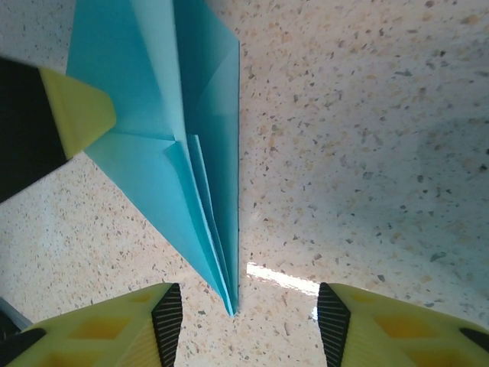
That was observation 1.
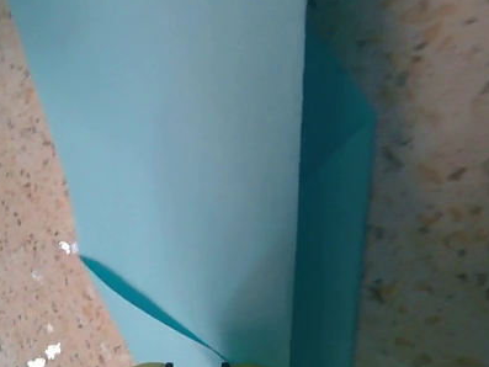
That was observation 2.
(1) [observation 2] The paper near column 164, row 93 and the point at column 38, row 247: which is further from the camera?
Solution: The point at column 38, row 247 lies farther out.
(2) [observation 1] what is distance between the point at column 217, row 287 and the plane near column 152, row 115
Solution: I'd say 88 mm.
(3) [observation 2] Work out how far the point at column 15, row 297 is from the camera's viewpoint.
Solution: I'd estimate 193 mm.
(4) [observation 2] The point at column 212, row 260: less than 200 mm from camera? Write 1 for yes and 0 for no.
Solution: 1
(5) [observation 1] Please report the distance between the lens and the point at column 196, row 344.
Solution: Depth: 176 mm.
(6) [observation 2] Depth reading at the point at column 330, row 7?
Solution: Around 88 mm.
